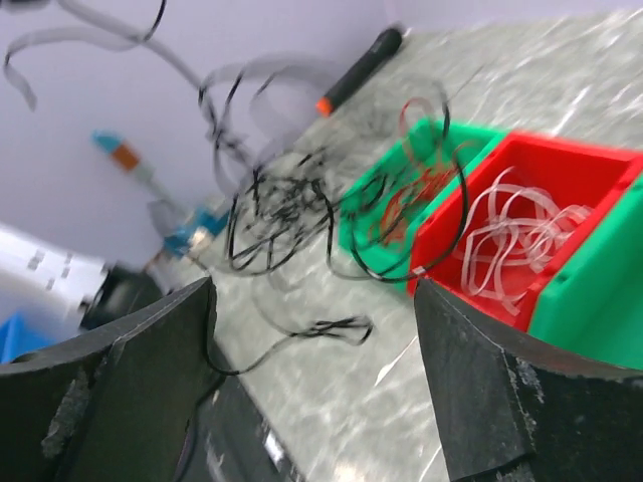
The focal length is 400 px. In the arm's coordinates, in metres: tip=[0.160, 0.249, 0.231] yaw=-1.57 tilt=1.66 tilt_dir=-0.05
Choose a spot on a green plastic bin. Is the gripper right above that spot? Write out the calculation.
Green plastic bin: at (380, 256)
Going straight down, the gripper lands at: (483, 458)
Offset right in the picture ≈ -0.045 m
Offset up in the picture ≈ 0.186 m
Picture right, in the arm's axes = (cos(yaw), sin(yaw)) = (cos(-1.57), sin(-1.57)) = (0.001, -1.000)
Picture up, in the arm's axes = (-sin(yaw), cos(yaw)) = (1.000, 0.001)
Move = offset right · picture right + offset up · picture up = -0.045 · (0.001, -1.000) + 0.186 · (1.000, 0.001) = (0.186, 0.045) m
Target = tip + move = (0.160, 0.249) + (0.186, 0.045) = (0.346, 0.294) m
Length of the move = √(0.186² + 0.045²) = 0.191 m
Lined up (within 0.02 m)? 0.191 ≥ 0.02, so no
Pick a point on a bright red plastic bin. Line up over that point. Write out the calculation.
Bright red plastic bin: at (581, 175)
Going straight down, the gripper lands at: (483, 458)
Offset right in the picture ≈ 0.148 m
Offset up in the picture ≈ 0.186 m
Picture right, in the arm's axes = (cos(yaw), sin(yaw)) = (cos(-1.57), sin(-1.57)) = (0.001, -1.000)
Picture up, in the arm's axes = (-sin(yaw), cos(yaw)) = (1.000, 0.001)
Move = offset right · picture right + offset up · picture up = 0.148 · (0.001, -1.000) + 0.186 · (1.000, 0.001) = (0.186, -0.148) m
Target = tip + move = (0.160, 0.249) + (0.186, -0.148) = (0.346, 0.101) m
Length of the move = √(0.186² + (-0.148)²) = 0.238 m
Lined up already (within 0.02 m)? 0.238 ≥ 0.02, so no
